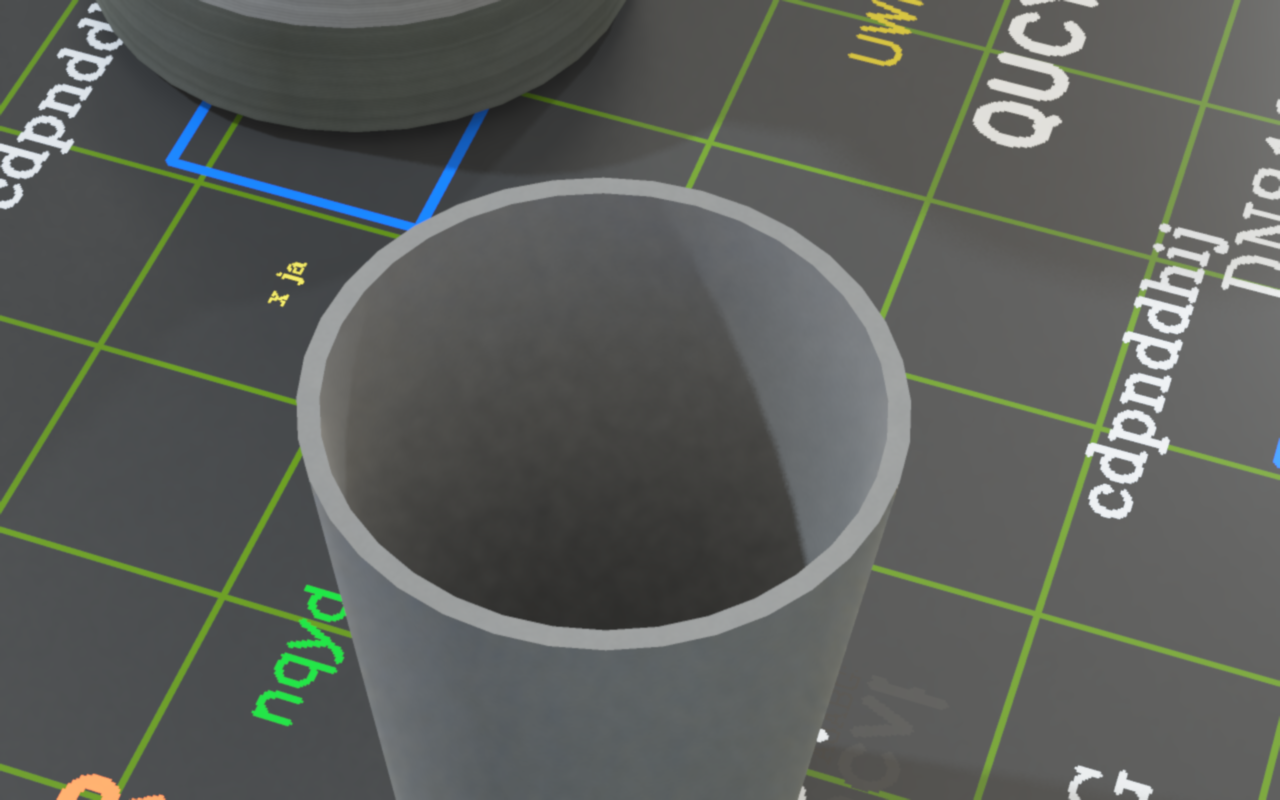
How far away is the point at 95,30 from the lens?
0.62 m

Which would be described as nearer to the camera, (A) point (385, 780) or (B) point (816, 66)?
(A) point (385, 780)

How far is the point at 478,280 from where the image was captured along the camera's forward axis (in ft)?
1.44

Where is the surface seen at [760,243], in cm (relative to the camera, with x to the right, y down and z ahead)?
(1.7, -2.2, 43.3)

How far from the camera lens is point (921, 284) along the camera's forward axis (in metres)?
0.58

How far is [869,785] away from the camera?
50.8 cm

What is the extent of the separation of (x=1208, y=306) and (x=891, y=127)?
0.07 metres

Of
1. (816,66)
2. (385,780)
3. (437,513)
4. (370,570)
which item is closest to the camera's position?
(370,570)

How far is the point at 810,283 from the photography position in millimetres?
430

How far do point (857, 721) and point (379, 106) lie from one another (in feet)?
0.52

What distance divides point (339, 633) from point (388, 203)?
100 mm

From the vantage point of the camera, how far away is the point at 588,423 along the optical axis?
0.47 m

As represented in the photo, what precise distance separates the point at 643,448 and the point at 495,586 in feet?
0.11

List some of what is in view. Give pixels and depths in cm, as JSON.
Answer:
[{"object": "cup", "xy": [601, 491], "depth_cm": 47.6}]

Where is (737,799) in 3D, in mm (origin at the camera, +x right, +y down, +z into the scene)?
(14, 55, 432)

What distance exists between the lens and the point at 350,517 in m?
0.40

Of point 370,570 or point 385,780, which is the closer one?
point 370,570

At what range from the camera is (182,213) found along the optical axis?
0.59 metres
